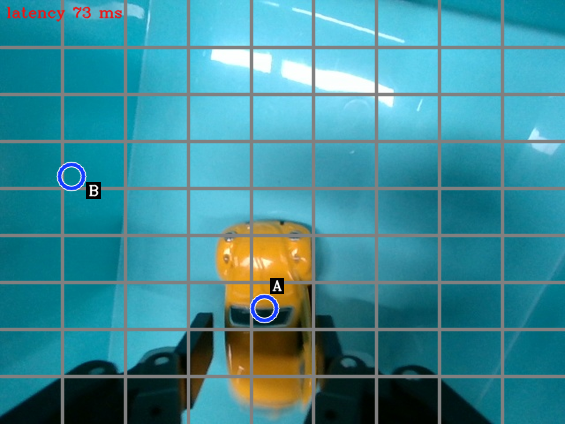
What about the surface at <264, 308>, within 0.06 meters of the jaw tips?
Yes

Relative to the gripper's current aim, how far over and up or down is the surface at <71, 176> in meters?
0.085 meters to the left; 0.081 meters up

